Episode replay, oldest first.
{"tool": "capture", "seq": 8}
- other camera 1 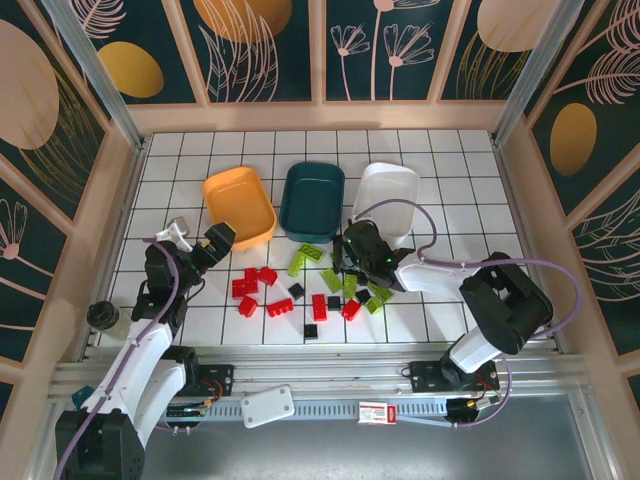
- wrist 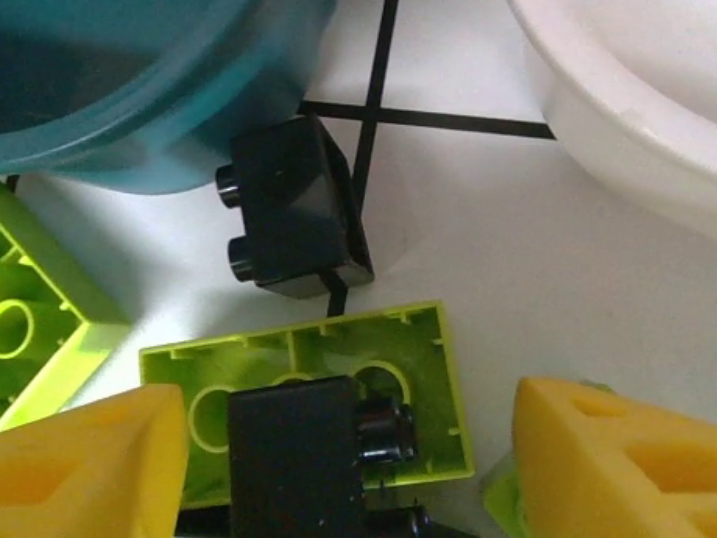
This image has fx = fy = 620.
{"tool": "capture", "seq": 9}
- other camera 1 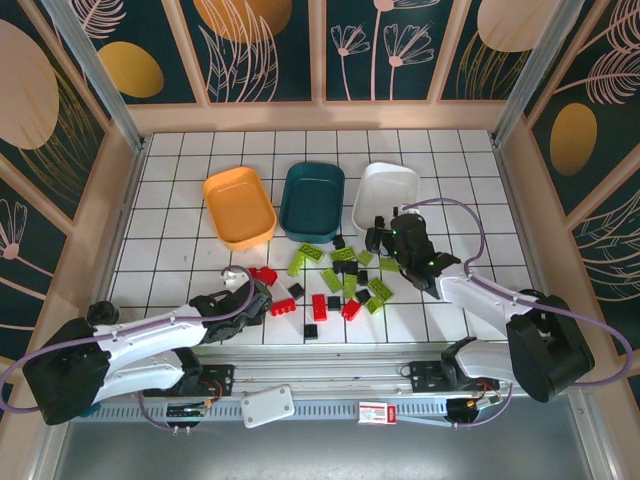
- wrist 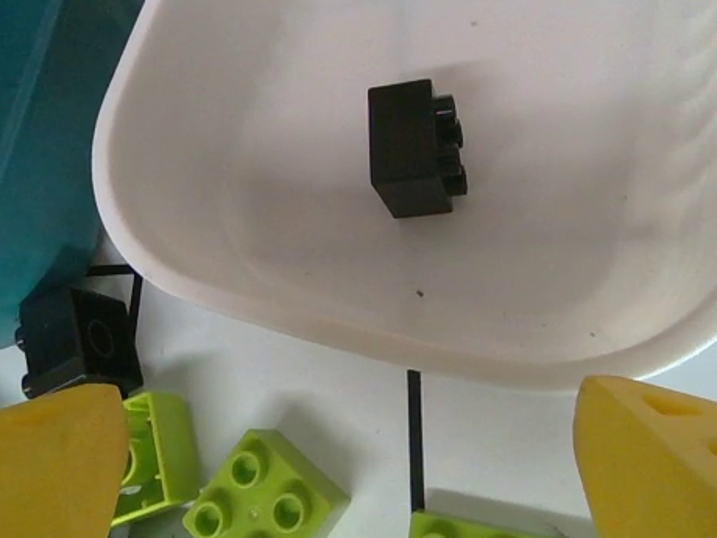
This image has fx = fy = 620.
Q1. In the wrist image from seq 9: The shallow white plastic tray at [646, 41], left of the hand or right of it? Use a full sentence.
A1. The shallow white plastic tray at [646, 41] lies to the gripper's right.

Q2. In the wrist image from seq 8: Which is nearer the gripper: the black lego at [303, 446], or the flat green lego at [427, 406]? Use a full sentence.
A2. Considering the black lego at [303, 446] and the flat green lego at [427, 406], the one nearest the gripper tips turns out to be the black lego.

